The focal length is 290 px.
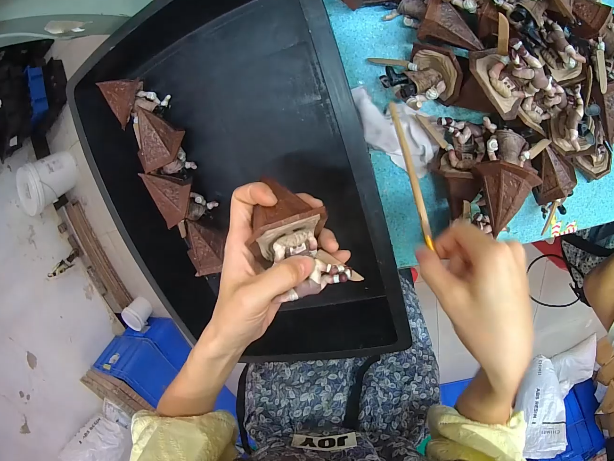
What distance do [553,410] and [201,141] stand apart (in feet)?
6.480

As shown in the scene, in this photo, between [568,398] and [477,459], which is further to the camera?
[568,398]

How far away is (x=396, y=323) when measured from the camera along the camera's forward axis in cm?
30.1

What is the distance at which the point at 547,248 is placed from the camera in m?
0.666

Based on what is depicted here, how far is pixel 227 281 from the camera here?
0.209m

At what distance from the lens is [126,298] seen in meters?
1.587

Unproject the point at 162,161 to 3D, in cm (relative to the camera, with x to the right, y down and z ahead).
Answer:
(-16.5, -7.7, 29.6)

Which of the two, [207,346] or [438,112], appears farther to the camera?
[438,112]

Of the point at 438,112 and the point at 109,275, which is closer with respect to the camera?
the point at 438,112

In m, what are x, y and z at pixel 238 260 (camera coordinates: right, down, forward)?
(-0.051, 0.022, 0.212)

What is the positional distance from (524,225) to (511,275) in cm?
22.1

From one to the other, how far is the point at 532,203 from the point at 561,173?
0.086 m

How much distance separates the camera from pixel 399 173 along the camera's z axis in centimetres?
31.4

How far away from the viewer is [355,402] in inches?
15.01

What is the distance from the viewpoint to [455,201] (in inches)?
10.84

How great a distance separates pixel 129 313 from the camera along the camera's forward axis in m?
1.445

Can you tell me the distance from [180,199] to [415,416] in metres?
0.461

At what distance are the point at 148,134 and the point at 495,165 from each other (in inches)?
13.76

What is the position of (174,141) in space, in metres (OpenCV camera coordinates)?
(-0.153, -0.101, 0.298)

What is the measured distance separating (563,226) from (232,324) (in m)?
0.425

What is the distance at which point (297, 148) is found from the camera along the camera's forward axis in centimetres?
31.1
